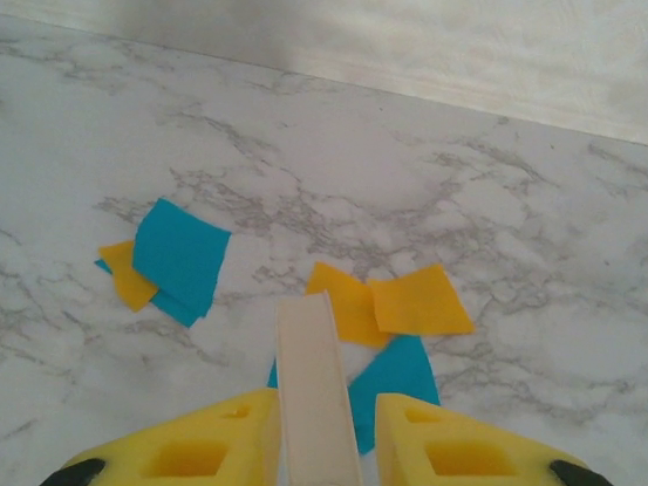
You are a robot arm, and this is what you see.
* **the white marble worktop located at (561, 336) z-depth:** 31.2cm
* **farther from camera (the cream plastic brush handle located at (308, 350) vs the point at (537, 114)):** the point at (537, 114)
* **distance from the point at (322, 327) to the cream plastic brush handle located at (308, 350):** 0.6cm
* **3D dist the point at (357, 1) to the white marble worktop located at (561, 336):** 28.1cm
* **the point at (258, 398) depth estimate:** 8.5cm
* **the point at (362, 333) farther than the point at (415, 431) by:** 21.8cm
